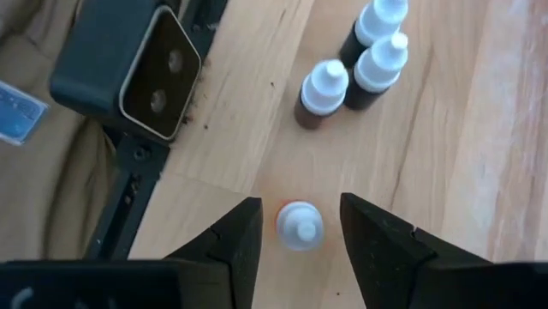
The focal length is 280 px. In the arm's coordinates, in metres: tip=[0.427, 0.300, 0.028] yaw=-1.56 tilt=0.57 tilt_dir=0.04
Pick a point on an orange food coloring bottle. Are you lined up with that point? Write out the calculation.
Orange food coloring bottle: at (298, 227)
Going straight down, the gripper lands at: (302, 203)
Offset right in the image ≈ -0.002 m
Offset up in the image ≈ -0.009 m
Image right, in the arm's axes = (cos(yaw), sin(yaw)) = (cos(-1.56), sin(-1.56)) = (0.011, -1.000)
Image up, in the arm's axes = (-sin(yaw), cos(yaw)) = (1.000, 0.011)
Move = offset right × image right + offset up × image up = -0.002 × (0.011, -1.000) + (-0.009) × (1.000, 0.011) = (-0.009, 0.002) m
New position = tip + move = (0.427, 0.300) + (-0.009, 0.002) = (0.418, 0.302) m
Length of the move = √((-0.009)² + 0.002²) = 0.009 m
Lined up (within 0.02 m)? 0.009 < 0.02, so yes
